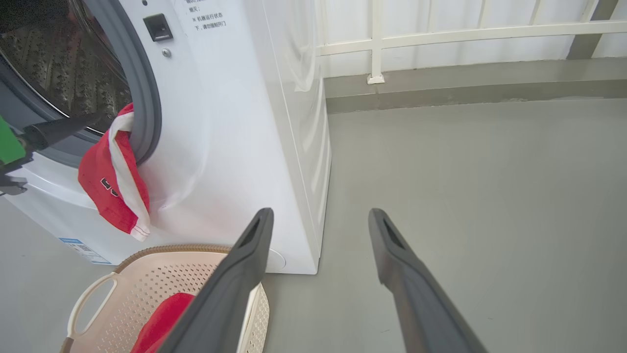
Let me know the depth of pixel [347, 200]. Give it in m. Tell me briefly. Answer: Depth: 0.686 m.
Let me know the depth of the basket located at [161, 279]. Give it in m. Tell me briefly. Answer: Depth: 0.505 m.
Let me know the depth of the hanging garment located at [105, 172]. Give it in m. Tell me briefly. Answer: Depth: 0.349 m.
Let me know the depth of the grey floor located at [465, 196]. Give it in m. Tell me briefly. Answer: Depth: 0.632 m.
Let me know the depth of the white railing located at [441, 34]. Give it in m. Tell me briefly. Answer: Depth: 0.968 m.
Let me know the depth of pixel [201, 106]. Give it in m. Tell me briefly. Answer: Depth: 0.280 m.
Which is at less depth: pixel [524, 113] or pixel [389, 282]? Tell me briefly. Answer: Pixel [389, 282] is the nearer one.
